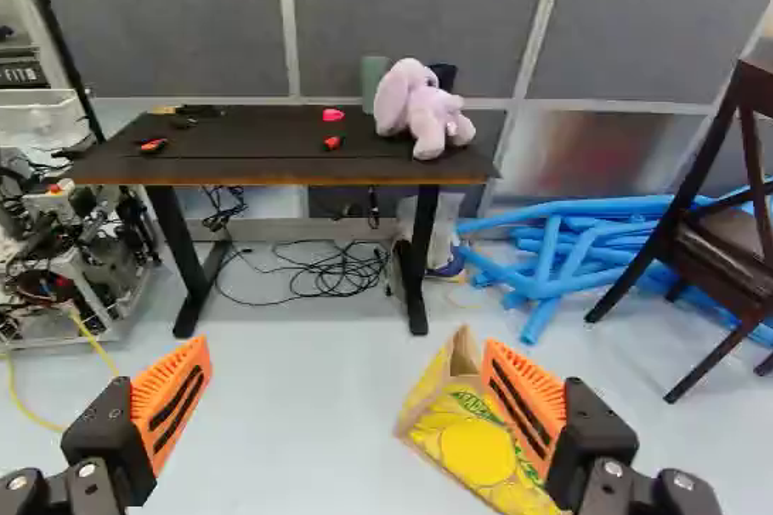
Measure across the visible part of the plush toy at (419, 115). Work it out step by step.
True size ~ 26.1 cm
Endpoints: (381, 79), (447, 142)
Size in the image = sqrt((447 - 381)**2 + (142 - 79)**2) = 91 px
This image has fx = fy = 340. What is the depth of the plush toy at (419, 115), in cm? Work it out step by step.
Distance = focal length * true size / size in the image = 340 * 26.1 / 91 = 97.5 cm
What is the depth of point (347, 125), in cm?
115.7
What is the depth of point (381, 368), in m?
1.194
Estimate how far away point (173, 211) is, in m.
1.148
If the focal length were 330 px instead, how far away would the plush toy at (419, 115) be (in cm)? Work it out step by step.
Distance = focal length * true size / size in the image = 330 * 26.1 / 91 = 94.6 cm
